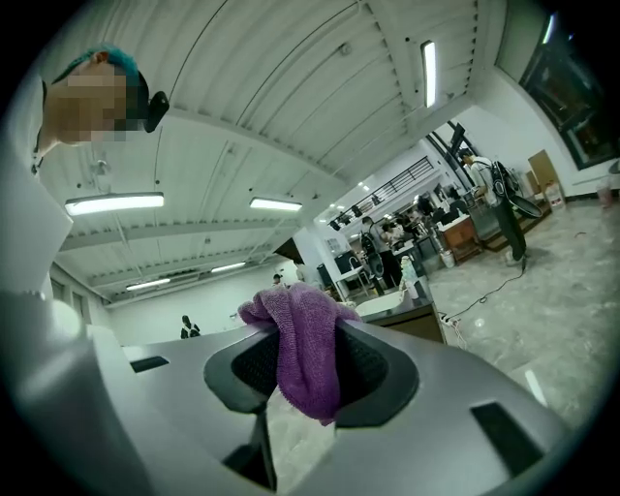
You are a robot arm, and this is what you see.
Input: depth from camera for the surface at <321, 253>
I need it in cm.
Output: Roughly 408.4 cm.
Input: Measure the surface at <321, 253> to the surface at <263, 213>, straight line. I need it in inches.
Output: Somewhere around 73.5 in.
